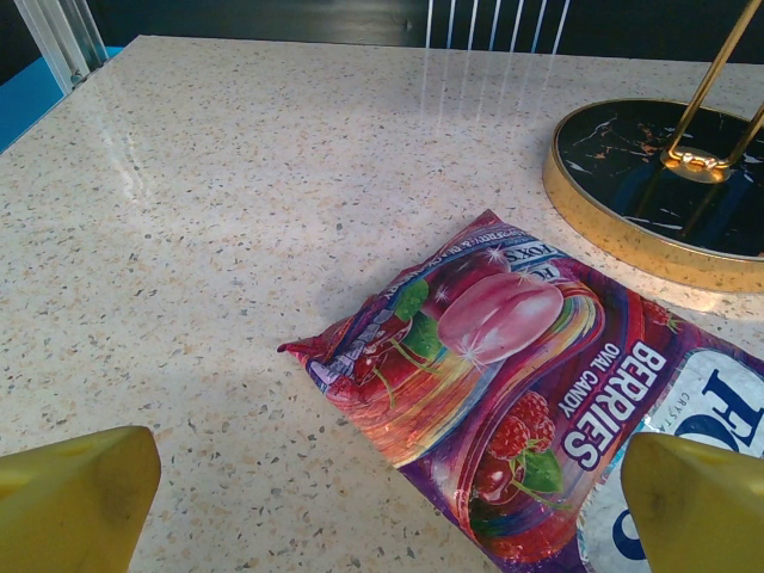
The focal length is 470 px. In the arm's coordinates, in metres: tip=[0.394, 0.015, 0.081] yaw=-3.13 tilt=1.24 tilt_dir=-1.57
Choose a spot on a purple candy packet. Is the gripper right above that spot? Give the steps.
Purple candy packet: pixel (527, 371)
Where the gripper would land: (381, 552)
Gap right in the image ~ 0.046 m
Gap up in the image ~ 0.045 m
Image right, in the arm's axes = (cos(yaw), sin(yaw)) = (cos(-3.13), sin(-3.13)) = (-1.000, -0.012)
Image up, in the arm's axes = (-sin(yaw), cos(yaw)) = (0.012, -1.000)
Move = gap right * image right + gap up * image up = 0.046 * (-1.000, -0.012) + 0.045 * (0.012, -1.000) = (-0.045, -0.046) m
Goal = tip + move = (0.394, 0.015) + (-0.045, -0.046) = (0.349, -0.031) m
Length of the move = sqrt((-0.045)**2 + (-0.046)**2) = 0.064 m
Lined up (within 0.02 m)? 0.064 >= 0.02, so no
